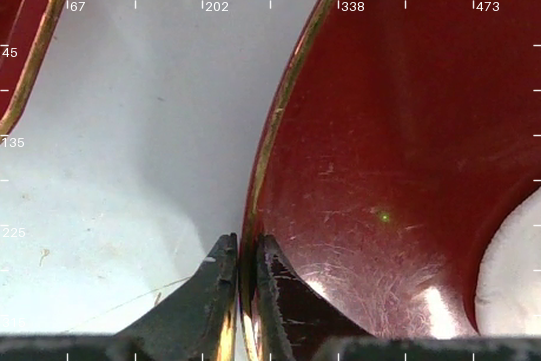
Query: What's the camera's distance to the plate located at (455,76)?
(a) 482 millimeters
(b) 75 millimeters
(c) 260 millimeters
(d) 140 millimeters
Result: d
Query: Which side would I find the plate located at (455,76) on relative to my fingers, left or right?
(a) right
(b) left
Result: a
